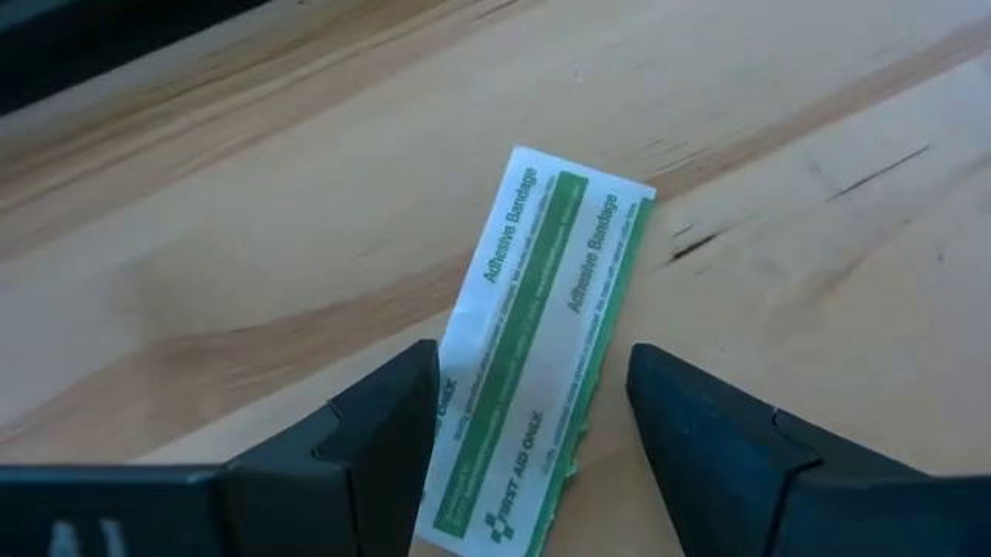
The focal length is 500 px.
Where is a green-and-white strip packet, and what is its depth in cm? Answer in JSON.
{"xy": [531, 322], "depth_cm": 10.8}
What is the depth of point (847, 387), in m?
0.104
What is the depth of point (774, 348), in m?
0.106
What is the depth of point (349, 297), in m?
0.110
